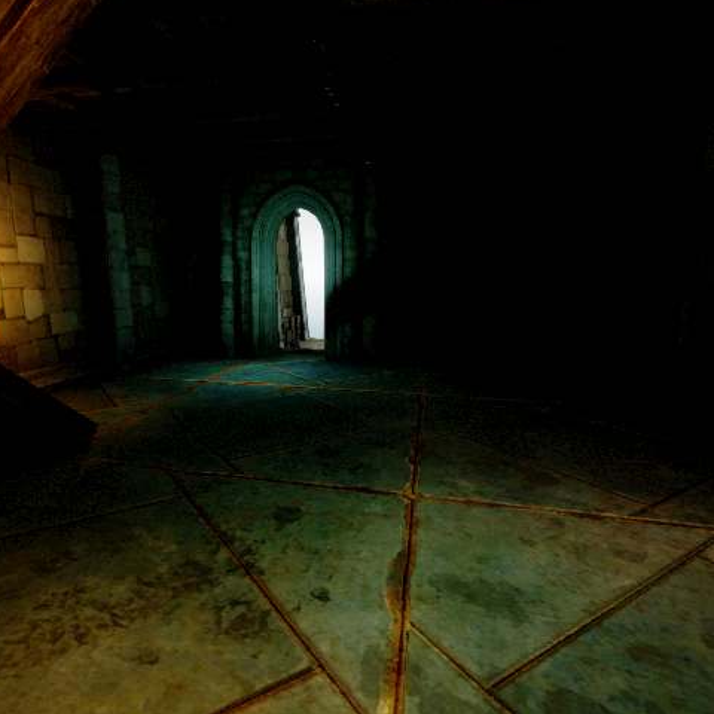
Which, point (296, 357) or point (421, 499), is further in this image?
point (296, 357)

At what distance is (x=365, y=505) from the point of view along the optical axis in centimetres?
468

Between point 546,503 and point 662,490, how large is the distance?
1351 mm

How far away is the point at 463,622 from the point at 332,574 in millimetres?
931

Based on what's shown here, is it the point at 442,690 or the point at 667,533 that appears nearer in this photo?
the point at 442,690

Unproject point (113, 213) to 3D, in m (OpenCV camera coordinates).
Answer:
(-5.26, -3.10, 9.58)

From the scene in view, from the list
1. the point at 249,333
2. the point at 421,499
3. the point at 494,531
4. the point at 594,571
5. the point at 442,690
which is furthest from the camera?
the point at 249,333

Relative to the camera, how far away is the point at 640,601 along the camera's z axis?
354 centimetres

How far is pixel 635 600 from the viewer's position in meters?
3.55

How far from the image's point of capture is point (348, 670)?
9.22ft

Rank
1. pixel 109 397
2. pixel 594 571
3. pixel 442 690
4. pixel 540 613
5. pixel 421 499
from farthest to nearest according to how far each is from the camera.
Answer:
pixel 109 397 → pixel 421 499 → pixel 594 571 → pixel 540 613 → pixel 442 690

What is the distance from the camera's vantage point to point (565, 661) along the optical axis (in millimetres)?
2984

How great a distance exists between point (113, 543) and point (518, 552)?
10.6 feet

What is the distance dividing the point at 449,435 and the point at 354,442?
1.35 metres

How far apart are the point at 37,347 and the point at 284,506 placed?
6.55 meters

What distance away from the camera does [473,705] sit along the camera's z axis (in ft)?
8.70

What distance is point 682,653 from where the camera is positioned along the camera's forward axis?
10.2 feet

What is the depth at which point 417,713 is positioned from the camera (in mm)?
2588

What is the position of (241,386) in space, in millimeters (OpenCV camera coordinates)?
(-2285, 537, 9210)

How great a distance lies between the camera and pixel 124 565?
11.7ft

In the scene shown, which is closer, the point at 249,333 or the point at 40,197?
the point at 40,197

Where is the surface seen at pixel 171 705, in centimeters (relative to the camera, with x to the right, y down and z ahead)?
(-95, 175, 251)

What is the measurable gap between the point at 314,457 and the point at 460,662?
10.2 ft
